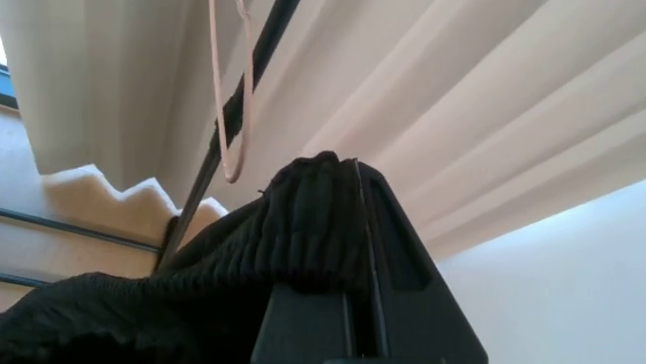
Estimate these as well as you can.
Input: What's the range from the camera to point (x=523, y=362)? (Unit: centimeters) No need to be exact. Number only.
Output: 106
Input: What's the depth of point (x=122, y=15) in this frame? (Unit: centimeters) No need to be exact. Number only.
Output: 60
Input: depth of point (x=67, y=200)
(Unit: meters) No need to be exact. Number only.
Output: 1.02
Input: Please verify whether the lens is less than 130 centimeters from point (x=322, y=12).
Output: yep
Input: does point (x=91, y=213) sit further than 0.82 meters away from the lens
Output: yep
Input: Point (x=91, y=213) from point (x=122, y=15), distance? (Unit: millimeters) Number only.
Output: 657
